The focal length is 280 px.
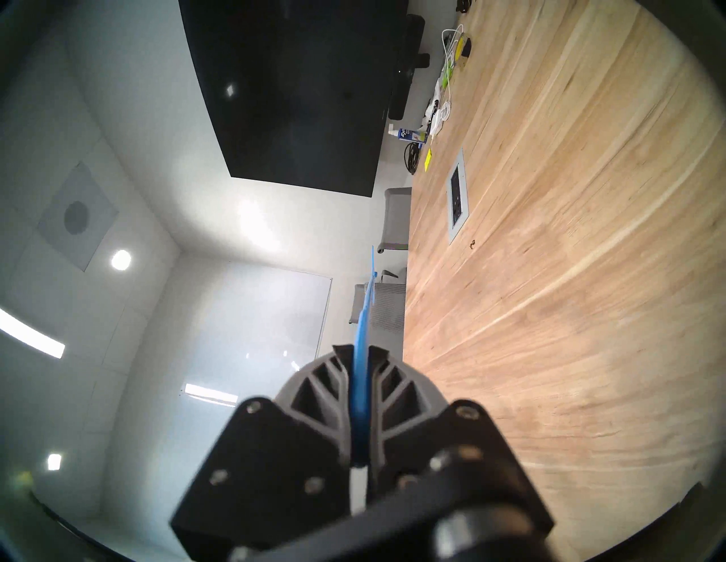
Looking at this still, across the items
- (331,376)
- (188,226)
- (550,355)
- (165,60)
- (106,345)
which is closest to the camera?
(331,376)

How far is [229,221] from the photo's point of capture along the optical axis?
7.946 feet

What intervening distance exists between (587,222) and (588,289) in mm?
72

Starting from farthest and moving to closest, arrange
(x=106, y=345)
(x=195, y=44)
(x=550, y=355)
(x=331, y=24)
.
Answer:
(x=106, y=345), (x=195, y=44), (x=331, y=24), (x=550, y=355)

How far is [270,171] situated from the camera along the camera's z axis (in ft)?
5.523

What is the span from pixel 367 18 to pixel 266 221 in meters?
1.753

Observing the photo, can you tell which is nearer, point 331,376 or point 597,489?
point 331,376

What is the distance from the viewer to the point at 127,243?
2.191 metres

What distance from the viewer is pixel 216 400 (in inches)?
95.01

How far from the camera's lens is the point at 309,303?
2943 mm

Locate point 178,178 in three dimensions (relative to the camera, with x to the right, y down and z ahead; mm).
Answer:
(-1426, -788, 1986)

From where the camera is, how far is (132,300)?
7.719 ft

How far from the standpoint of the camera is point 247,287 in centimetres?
296.0

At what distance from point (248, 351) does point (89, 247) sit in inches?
64.27

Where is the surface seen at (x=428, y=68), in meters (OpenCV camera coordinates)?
(0.307, -0.956, 1.139)

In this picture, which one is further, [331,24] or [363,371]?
[331,24]

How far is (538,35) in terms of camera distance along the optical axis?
352mm

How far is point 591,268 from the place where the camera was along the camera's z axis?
0.808ft

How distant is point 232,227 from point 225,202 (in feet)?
1.129

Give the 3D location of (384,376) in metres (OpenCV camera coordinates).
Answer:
(0.009, 0.035, 0.099)

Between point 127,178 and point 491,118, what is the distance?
2.752 meters

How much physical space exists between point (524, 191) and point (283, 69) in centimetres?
124.1

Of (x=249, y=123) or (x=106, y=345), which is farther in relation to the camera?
(x=106, y=345)
